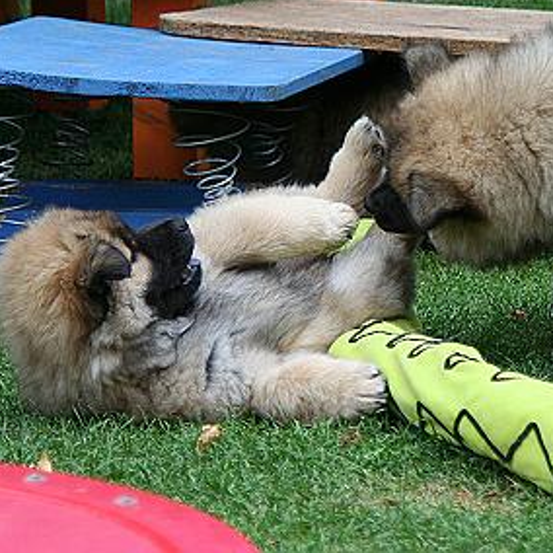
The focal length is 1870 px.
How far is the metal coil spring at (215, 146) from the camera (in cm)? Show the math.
Opposite edges: (209, 106), (209, 202)
Physical span ≈ 31.7 cm
Span in pixels = 202 − 106 = 96 px
Depth = focal length × physical span ÷ span in pixels = 1870 × 31.7 ÷ 96 = 617.5 cm
